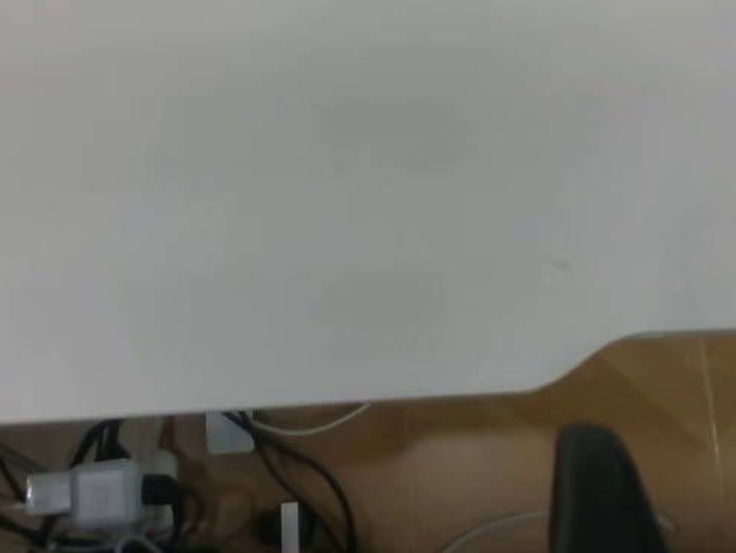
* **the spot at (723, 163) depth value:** 46.3 centimeters
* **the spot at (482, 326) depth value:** 45.0 centimeters
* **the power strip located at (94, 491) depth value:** 115.5 centimeters
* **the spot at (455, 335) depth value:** 44.9 centimeters
